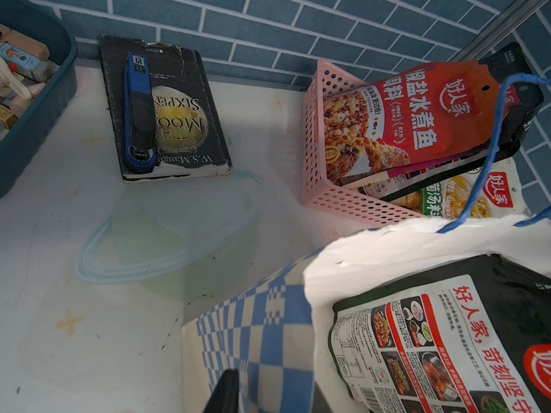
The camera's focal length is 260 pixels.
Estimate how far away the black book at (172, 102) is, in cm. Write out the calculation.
Actual size ≈ 14.8 cm
Edges: (111, 114), (211, 95)
Size in pixels = √((211 − 111)² + (114 − 95)²) = 102 px
Depth = focal length × actual size / size in pixels = 260 × 14.8 / 102 = 37.7 cm
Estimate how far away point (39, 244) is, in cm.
28.3
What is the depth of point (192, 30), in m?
0.40
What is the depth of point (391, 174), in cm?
40.1
